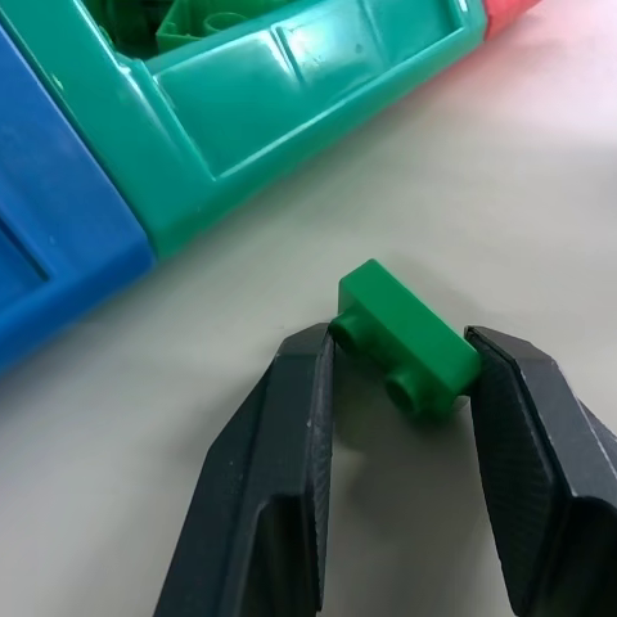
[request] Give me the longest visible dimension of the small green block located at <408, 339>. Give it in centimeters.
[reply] 3 cm
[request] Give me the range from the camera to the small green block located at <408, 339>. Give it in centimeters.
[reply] 9 cm
